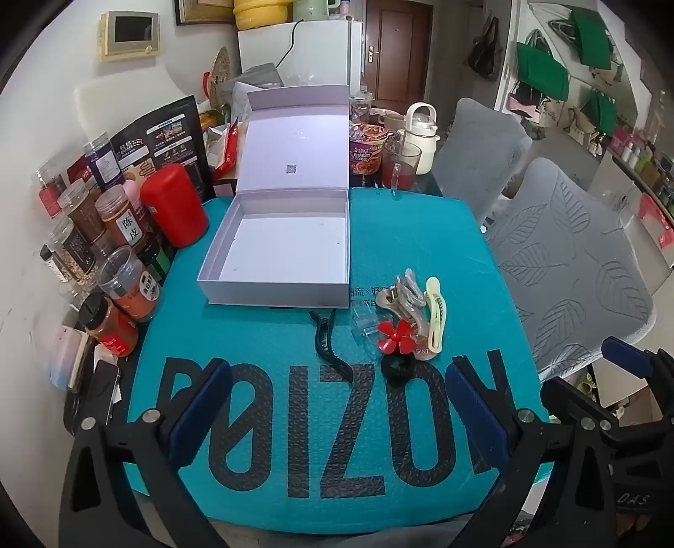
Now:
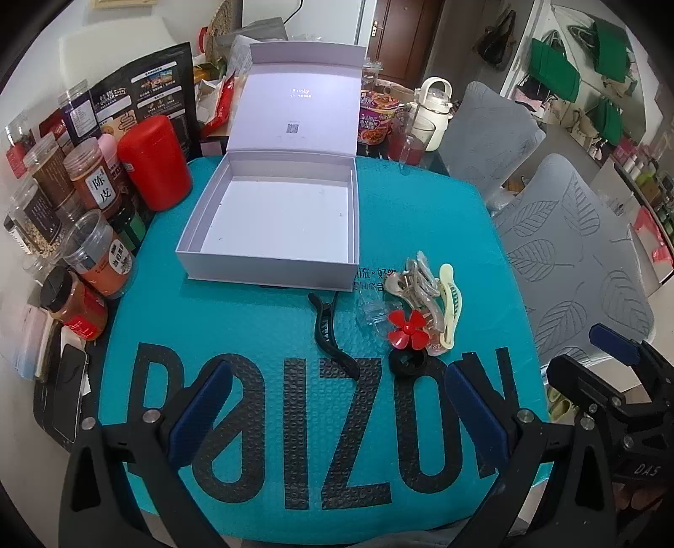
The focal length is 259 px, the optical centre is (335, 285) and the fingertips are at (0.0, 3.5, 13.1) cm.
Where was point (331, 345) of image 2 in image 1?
[329, 353]
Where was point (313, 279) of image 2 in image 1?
[313, 299]
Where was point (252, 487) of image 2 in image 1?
[260, 477]
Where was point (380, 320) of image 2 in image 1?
[373, 331]
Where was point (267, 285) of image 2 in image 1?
[275, 306]
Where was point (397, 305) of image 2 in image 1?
[388, 317]
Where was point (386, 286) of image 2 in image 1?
[377, 301]
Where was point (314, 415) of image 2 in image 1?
[314, 414]
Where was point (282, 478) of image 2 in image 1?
[285, 469]
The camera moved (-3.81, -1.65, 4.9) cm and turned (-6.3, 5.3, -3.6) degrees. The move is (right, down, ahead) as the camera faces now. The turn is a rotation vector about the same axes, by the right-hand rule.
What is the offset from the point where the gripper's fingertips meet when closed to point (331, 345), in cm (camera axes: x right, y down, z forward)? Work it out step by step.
In image 1: (329, 353)
Lens distortion: small
Without the rotation = (329, 353) rotated by (6.3, -5.3, 3.6) degrees = (302, 322)
Disparity in x = 302 - 331 = -29 px
Pixels from centre = 302 - 335 = -33 px
Depth = (focal length · move right - pixels from centre · move ahead) / disparity = (259 · (-3.81) - (-33) · 4.9) / (-29) = (-986.79 - (-161.7)) / (-29) = -825.09 / (-29) = 28.5 cm
Right of the camera = (x - centre x) · depth / focal length = (331 - 335) · 28.5 / 259 = -0.4 cm
Down from the camera = (y - centre y) · depth / focal length = (345 - 285) · 28.5 / 259 = 6.6 cm
Offset = (right, down, depth) - fingertips = (-0.4, 6.6, 28.5) - (0.0, 3.5, 13.1) = (-0.4, 3.1, 15.4) cm
Between the fingers? no
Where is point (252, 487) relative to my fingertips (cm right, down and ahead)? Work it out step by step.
In image 1: (260, 477)
Lens distortion: too large to triangulate
Depth ≈ 19.5 cm
Right of the camera ≈ -8.4 cm
Down from the camera ≈ 20.6 cm
Offset = (right, down, depth) - fingertips = (-8.4, 20.6, 19.5) - (0.0, 3.5, 13.1) = (-8.4, 17.1, 6.4) cm
Between the fingers? no
